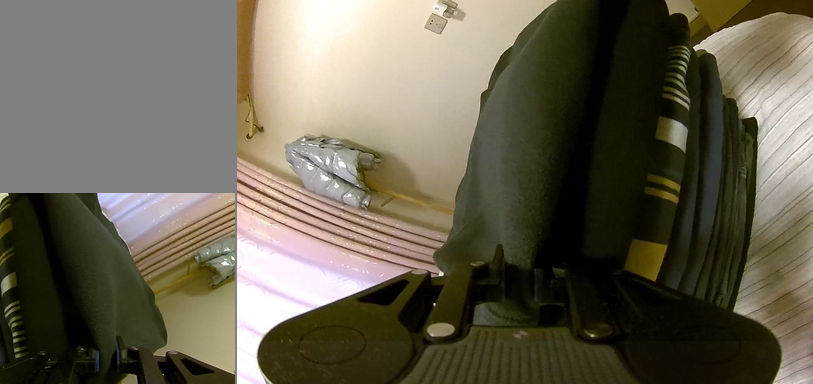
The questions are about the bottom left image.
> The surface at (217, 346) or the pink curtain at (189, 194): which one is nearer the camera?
The surface at (217, 346)
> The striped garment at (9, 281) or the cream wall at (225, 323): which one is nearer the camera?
The striped garment
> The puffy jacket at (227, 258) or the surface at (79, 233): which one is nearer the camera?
The surface at (79, 233)
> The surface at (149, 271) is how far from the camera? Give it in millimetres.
1924 millimetres
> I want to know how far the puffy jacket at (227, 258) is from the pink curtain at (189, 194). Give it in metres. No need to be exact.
0.71 metres
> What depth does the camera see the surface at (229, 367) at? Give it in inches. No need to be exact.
37 inches
